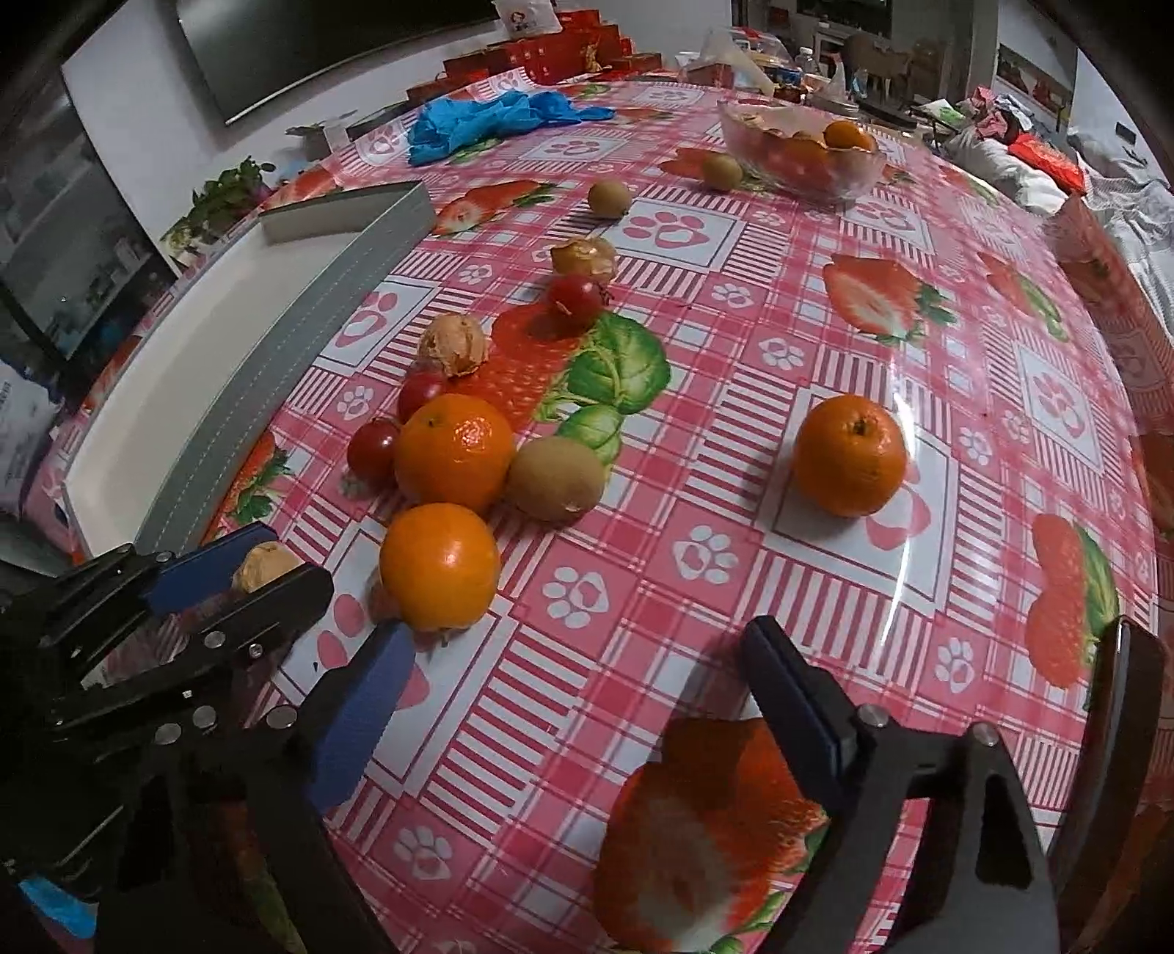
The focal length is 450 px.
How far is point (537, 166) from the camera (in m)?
0.280
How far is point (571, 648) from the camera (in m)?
0.124
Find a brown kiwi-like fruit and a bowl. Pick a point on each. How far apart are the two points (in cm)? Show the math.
Brown kiwi-like fruit: pixel (556, 481), depth ≈ 12.7 cm
Bowl: pixel (792, 164), depth ≈ 20.9 cm
Gap across the image ≈ 26.3 cm
Depth gap = 20.9 - 12.7 = 8.2 cm
Distance = √(gap across the image² + depth gap²) = √(26.3² + 8.2²) = 27.5 cm
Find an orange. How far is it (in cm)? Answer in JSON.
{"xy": [454, 448], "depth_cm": 12.5}
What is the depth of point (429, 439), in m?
0.126
